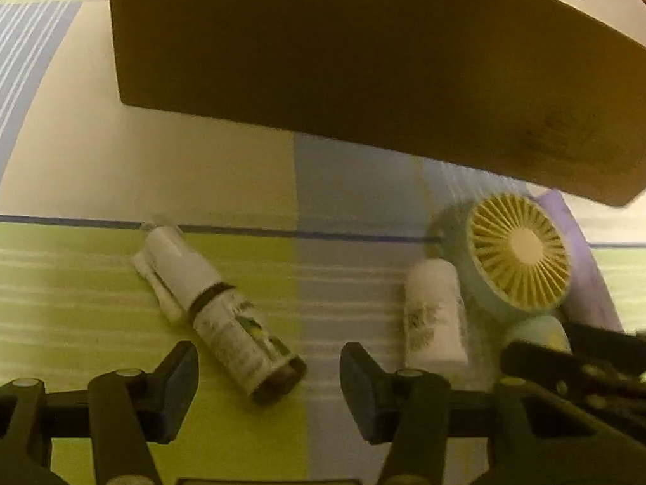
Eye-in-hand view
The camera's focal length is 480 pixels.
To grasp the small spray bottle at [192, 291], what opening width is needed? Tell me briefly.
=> 2.2 cm
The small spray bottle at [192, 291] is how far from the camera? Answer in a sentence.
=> The camera is 18.2 cm from the small spray bottle at [192, 291].
